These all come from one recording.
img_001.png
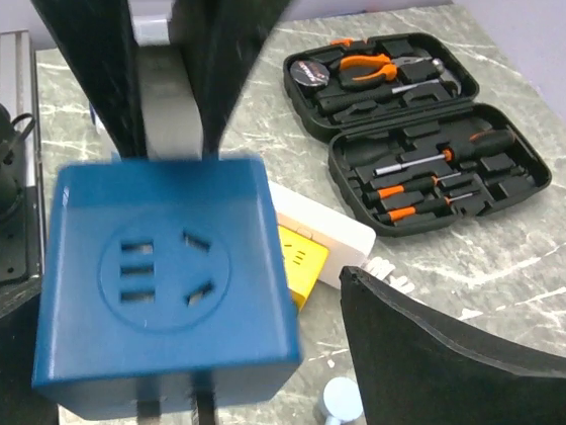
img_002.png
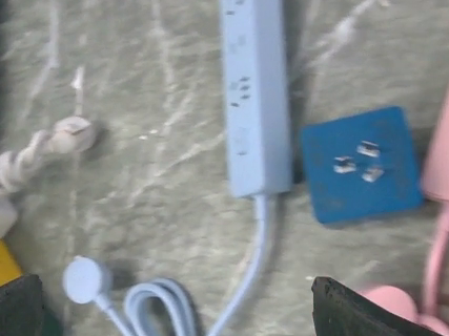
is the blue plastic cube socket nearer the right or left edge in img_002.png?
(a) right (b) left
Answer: a
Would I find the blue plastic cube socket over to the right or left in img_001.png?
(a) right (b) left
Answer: b
